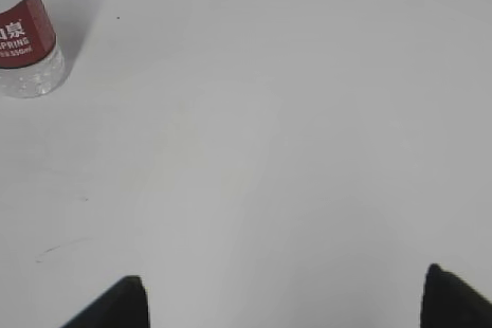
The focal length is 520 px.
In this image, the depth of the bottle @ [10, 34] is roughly 36.4 centimetres.
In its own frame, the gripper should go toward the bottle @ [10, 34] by 18.6 centimetres left and 2.7 centimetres up.
